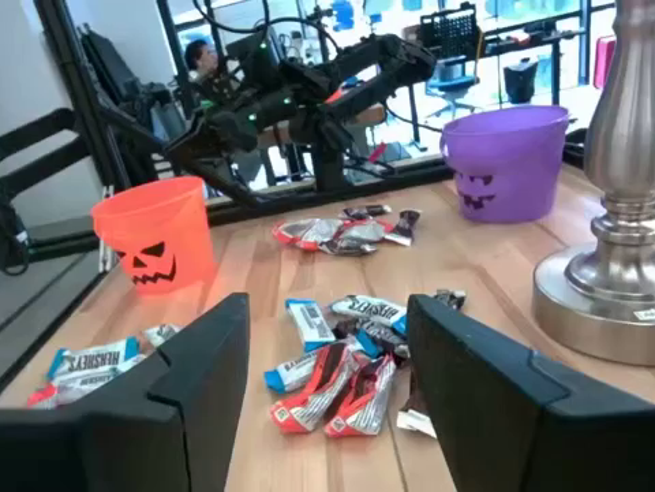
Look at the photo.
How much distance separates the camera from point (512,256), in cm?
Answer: 47.4 centimeters.
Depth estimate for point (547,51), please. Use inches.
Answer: 151.3 inches.
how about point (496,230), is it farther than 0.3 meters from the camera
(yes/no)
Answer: Yes.
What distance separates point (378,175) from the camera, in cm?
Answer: 79.3 centimeters.
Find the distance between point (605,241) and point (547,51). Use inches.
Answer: 166.0 inches.
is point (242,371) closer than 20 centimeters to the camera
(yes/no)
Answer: Yes.
